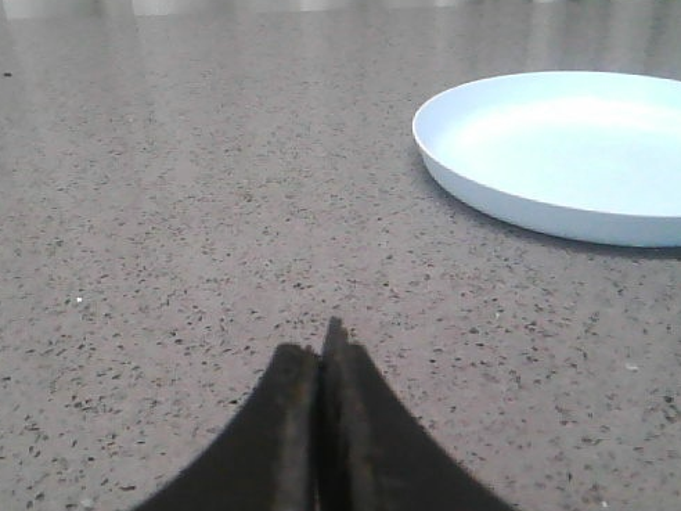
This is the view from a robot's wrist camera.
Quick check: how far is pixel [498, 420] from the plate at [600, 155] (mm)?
Estimated: 210 millimeters.
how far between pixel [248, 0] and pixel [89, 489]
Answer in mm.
Roughly 635 millimeters.
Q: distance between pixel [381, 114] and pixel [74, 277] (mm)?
Somewhere around 226 millimeters.
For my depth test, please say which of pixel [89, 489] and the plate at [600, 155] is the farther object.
The plate at [600, 155], by depth.
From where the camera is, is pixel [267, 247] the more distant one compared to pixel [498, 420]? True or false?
true
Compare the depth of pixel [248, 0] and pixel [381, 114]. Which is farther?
That's pixel [248, 0].
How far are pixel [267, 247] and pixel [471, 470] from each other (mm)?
Straight line: 135 millimeters.
